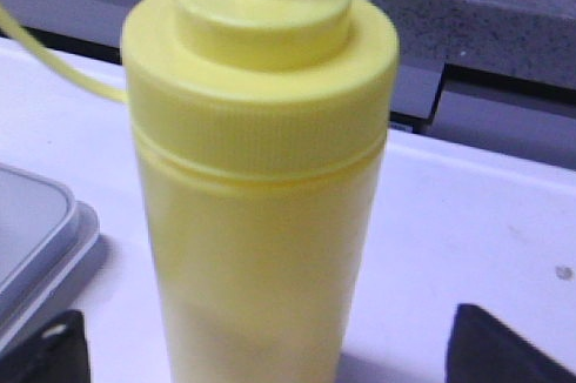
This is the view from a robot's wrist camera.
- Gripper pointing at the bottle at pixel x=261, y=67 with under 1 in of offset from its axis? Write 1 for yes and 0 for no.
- 0
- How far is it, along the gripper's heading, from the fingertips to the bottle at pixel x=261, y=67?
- 17 mm
